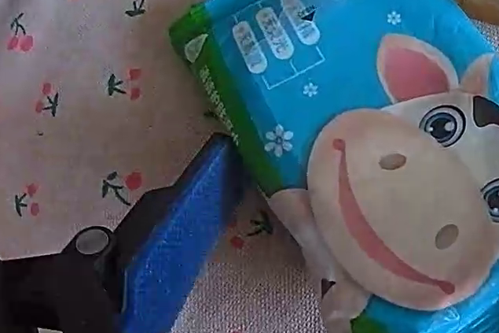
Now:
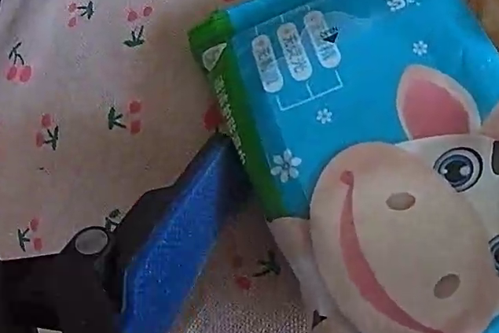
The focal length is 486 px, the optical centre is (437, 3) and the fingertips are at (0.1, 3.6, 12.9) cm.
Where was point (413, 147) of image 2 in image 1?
[398, 110]
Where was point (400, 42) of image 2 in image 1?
[375, 14]
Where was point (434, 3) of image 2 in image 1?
out of view
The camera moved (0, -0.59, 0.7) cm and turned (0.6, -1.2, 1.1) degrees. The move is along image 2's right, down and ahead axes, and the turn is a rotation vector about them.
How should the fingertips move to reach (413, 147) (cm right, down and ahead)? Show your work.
Same point in image 1: (398, 110)
Lens distortion: too large to triangulate
Estimated depth ≈ 9.6 cm
Right of the camera = (x − centre x) × depth / focal length = (413 − 437) × 9.6 / 486 = -0.5 cm
Down from the camera = (y − centre y) × depth / focal length = (147 − 3) × 9.6 / 486 = 2.8 cm
Offset = (right, down, depth) − fingertips = (-0.5, 2.8, 9.6) − (0.1, 3.6, 12.9) = (-0.6, -0.8, -3.3) cm
Between the fingers? maybe
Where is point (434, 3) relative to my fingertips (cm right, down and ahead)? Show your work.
Same point in image 1: out of view, so can't triangulate
Estimated depth ≈ 11.8 cm
Right of the camera = (x − centre x) × depth / focal length = (434 − 437) × 11.8 / 486 = -0.1 cm
Down from the camera = (y − centre y) × depth / focal length = (3 − 3) × 11.8 / 486 = 0.0 cm
Offset = (right, down, depth) − fingertips = (-0.1, 0.0, 11.8) − (0.1, 3.6, 12.9) = (-0.2, -3.6, -1.1) cm
Between the fingers? no
